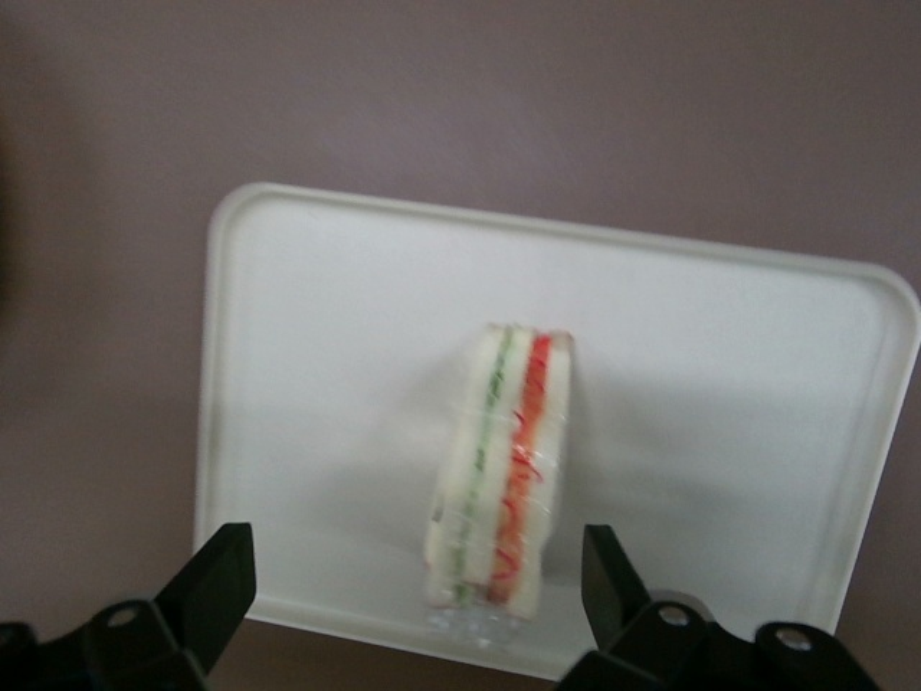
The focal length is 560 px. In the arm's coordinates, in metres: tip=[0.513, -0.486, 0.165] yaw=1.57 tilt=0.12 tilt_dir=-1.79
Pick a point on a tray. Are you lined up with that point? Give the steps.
Tray: pixel (331, 362)
Going straight down, the gripper lands at: (463, 429)
Offset right in the image ≈ -0.084 m
Offset up in the image ≈ 0.024 m
Image right, in the arm's axes = (cos(yaw), sin(yaw)) = (cos(1.57), sin(1.57)) = (0.001, 1.000)
Image up, in the arm's axes = (-sin(yaw), cos(yaw)) = (-1.000, 0.001)
Move = offset right × image right + offset up × image up = -0.084 × (0.001, 1.000) + 0.024 × (-1.000, 0.001) = (-0.024, -0.084) m
Goal = tip + move = (0.513, -0.486) + (-0.024, -0.084) = (0.489, -0.570) m
Distance to move = √((-0.024)² + (-0.084)²) = 0.087 m
Lined up (within 0.02 m)? 0.087 ≥ 0.02, so no
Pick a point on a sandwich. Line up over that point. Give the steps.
Sandwich: pixel (502, 475)
Going straight down, the gripper lands at: (463, 429)
Offset right in the image ≈ 0.019 m
Offset up in the image ≈ -0.018 m
Image right, in the arm's axes = (cos(yaw), sin(yaw)) = (cos(1.57), sin(1.57)) = (0.001, 1.000)
Image up, in the arm's axes = (-sin(yaw), cos(yaw)) = (-1.000, 0.001)
Move = offset right × image right + offset up × image up = 0.019 × (0.001, 1.000) + (-0.018) × (-1.000, 0.001) = (0.018, 0.019) m
Goal = tip + move = (0.513, -0.486) + (0.018, 0.019) = (0.531, -0.467) m
Distance to move = √(0.018² + 0.019²) = 0.026 m
Lined up to begin with (within 0.02 m)? 0.026 ≥ 0.02, so no
